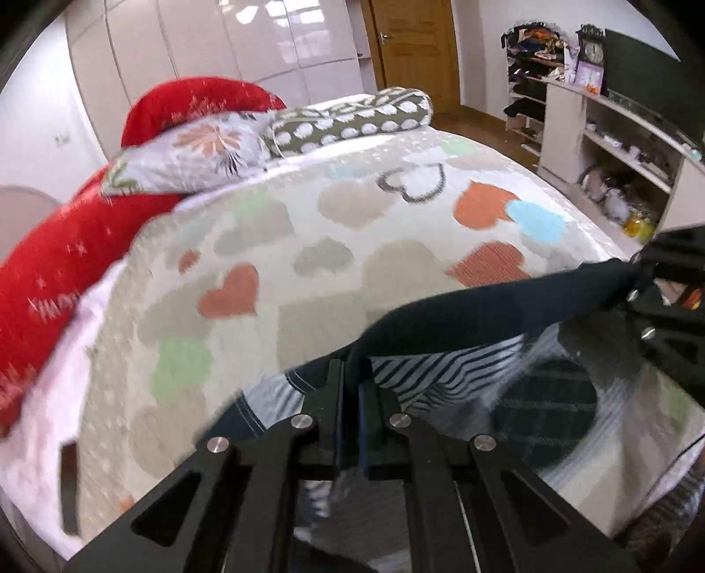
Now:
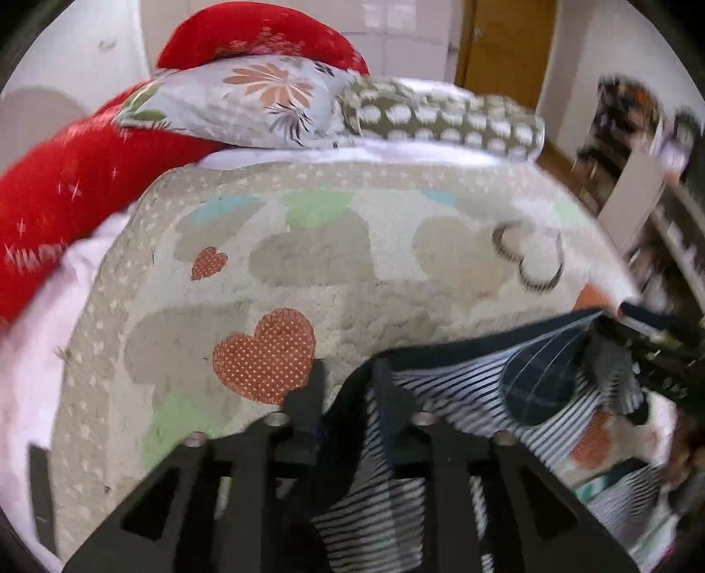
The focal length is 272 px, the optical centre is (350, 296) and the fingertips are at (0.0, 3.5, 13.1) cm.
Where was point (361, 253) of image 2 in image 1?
[283, 220]
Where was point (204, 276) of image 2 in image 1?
[186, 268]
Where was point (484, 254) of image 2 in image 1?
[373, 194]
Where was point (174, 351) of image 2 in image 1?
[171, 315]
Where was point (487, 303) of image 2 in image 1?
[377, 220]
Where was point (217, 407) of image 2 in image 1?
[200, 332]
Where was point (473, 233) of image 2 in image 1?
[363, 185]
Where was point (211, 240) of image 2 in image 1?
[188, 248]
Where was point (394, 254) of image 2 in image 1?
[305, 214]
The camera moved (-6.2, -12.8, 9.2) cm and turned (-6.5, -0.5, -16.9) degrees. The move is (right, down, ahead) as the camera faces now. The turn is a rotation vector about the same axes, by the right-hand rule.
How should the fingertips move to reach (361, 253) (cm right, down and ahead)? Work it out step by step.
Same point in image 1: (283, 220)
Lens distortion: small
Corrected for the turn = (283, 220) rotated by (6.5, 0.5, 16.9) degrees = (313, 169)
Disparity in y = 169 − 253 = -84 px
Pixels from centre = 169 − 296 = -127 px
Depth = (focal length × move down − pixels from centre × move ahead) / disparity = (272 × (-12.8) − (-127) × 9.2) / (-84) = (-3481.6 − (-1168.4)) / (-84) = -2313.2 / (-84) = 27.5 cm
Right of the camera = (x − centre x) × depth / focal length = (361 − 350) × 27.5 / 272 = 1.1 cm
Down from the camera = (y − centre y) × depth / focal length = (253 − 296) × 27.5 / 272 = -4.3 cm
From the fingertips = (right, down, depth) − fingertips = (1.1, -4.3, 27.5) − (0.0, 3.5, 13.1) = (1.1, -7.8, 14.4) cm
Between the fingers? no
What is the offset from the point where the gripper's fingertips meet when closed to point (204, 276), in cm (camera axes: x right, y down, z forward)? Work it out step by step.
Same point in image 1: (186, 268)
Lens distortion: too large to triangulate
Depth ≈ 25.2 cm
Right of the camera ≈ -15.1 cm
Down from the camera ≈ -2.1 cm
From the fingertips = (right, down, depth) − fingertips = (-15.1, -2.1, 25.2) − (0.0, 3.5, 13.1) = (-15.1, -5.6, 12.1) cm
Between the fingers? no
